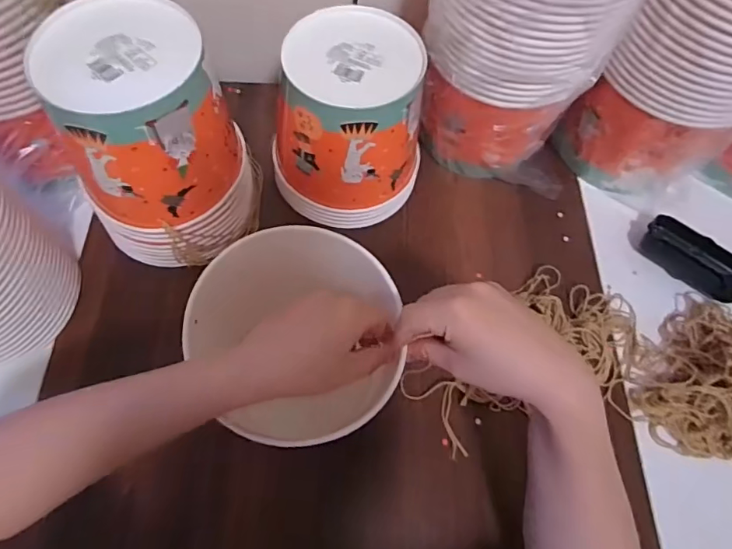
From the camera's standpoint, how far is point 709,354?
49.1 centimetres

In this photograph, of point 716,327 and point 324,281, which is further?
point 716,327

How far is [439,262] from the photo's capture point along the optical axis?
543mm

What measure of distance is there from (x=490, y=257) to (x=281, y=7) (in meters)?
0.401

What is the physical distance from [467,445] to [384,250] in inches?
8.32

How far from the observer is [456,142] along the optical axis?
1.777 feet

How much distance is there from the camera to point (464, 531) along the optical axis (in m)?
0.428

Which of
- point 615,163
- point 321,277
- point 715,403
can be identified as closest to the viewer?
point 321,277

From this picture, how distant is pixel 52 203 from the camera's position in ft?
1.627

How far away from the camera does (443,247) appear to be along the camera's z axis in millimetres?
551

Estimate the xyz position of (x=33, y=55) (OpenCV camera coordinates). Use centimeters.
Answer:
(-24.7, -16.2, 34.8)

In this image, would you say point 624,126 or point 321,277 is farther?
point 624,126

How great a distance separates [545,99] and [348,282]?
24.8 centimetres

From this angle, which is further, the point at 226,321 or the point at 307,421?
the point at 307,421

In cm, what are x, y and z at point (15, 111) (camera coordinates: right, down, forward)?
(-30.9, -14.3, 41.2)

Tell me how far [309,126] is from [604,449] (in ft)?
1.101

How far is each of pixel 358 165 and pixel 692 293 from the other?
0.385 meters

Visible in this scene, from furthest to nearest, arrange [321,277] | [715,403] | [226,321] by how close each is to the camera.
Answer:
[715,403] → [321,277] → [226,321]

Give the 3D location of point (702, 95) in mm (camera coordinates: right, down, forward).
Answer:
(289, -155, 443)

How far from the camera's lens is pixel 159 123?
0.355 meters

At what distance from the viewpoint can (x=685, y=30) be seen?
41.1 centimetres

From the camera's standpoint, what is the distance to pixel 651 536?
18.19 inches

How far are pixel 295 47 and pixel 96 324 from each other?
336 mm
